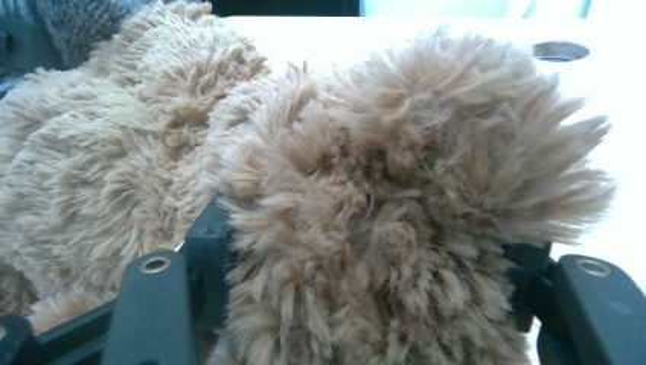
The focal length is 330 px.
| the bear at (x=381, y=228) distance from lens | 6.7 centimeters |
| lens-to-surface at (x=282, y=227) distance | 6.9 centimeters |
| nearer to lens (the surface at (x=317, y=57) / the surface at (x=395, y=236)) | the surface at (x=395, y=236) |
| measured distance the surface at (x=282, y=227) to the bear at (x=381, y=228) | 2.0 centimeters |
